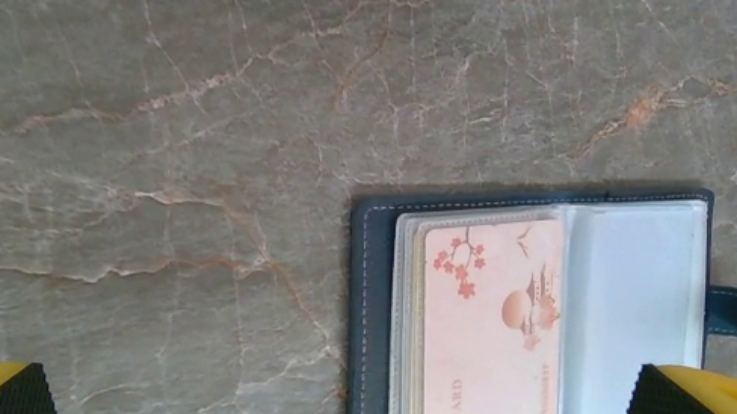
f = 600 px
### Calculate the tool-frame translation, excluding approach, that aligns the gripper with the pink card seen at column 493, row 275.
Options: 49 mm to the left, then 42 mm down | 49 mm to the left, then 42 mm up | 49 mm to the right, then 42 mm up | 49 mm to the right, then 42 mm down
49 mm to the right, then 42 mm down

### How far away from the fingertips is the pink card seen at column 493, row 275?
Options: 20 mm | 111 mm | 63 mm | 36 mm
111 mm

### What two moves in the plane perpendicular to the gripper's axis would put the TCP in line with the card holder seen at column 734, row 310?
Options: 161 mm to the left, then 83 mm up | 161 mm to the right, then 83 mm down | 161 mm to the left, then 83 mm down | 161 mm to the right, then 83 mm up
161 mm to the right, then 83 mm down

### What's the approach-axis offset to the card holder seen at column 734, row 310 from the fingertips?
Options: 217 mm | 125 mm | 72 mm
125 mm

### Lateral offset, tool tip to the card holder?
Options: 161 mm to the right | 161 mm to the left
161 mm to the right

